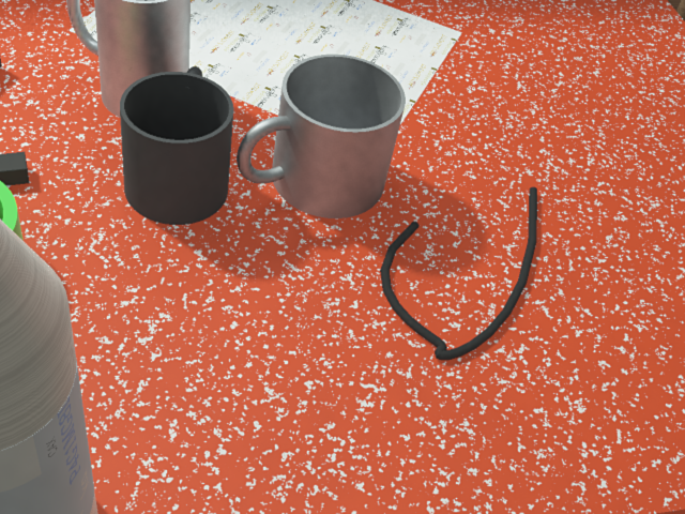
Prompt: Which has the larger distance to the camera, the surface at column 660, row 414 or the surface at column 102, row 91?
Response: surface at column 102, row 91

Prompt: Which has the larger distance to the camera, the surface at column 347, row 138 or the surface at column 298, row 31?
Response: surface at column 298, row 31

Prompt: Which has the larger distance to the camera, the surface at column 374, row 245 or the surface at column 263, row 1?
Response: surface at column 263, row 1

